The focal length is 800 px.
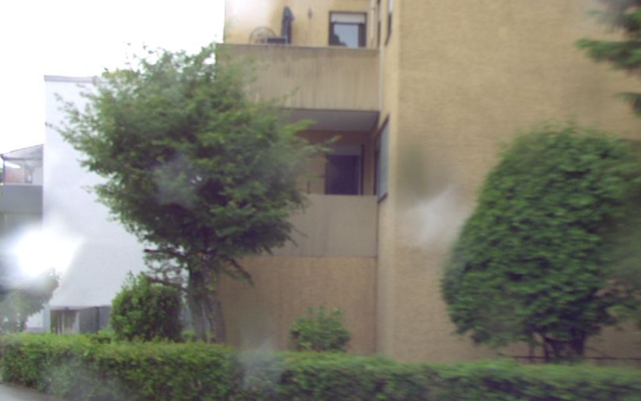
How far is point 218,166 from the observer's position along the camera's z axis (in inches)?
458

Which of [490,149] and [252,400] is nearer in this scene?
[252,400]

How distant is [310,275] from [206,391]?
5.10 metres

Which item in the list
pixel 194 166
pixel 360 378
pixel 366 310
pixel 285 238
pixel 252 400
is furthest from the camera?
pixel 366 310

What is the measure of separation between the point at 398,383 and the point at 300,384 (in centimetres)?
134

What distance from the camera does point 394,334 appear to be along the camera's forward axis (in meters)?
12.9

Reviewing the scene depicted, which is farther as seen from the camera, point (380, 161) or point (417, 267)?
point (380, 161)

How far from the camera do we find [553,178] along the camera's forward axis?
9893 millimetres

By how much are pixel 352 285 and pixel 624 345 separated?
5.11 meters

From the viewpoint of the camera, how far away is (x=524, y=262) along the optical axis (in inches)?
381

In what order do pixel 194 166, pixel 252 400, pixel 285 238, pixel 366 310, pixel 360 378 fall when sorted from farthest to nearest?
1. pixel 366 310
2. pixel 285 238
3. pixel 194 166
4. pixel 252 400
5. pixel 360 378

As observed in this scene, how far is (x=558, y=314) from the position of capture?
9.31m

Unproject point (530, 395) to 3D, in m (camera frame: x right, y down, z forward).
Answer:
(1.97, 1.76, 7.25)

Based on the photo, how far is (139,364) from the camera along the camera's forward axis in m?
11.5

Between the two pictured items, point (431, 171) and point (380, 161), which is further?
point (380, 161)

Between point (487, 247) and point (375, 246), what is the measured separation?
5.62m

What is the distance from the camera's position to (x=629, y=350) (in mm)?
13008

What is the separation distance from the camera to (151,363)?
1123 cm

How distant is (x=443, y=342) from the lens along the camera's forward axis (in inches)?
508

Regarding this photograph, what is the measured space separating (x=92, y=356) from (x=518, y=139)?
7458 millimetres

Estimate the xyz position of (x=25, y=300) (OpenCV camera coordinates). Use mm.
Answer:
(-8933, 2950, 24138)

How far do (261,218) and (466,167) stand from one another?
372 cm

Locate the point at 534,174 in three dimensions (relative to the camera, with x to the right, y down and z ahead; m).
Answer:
(2.70, -0.31, 10.14)
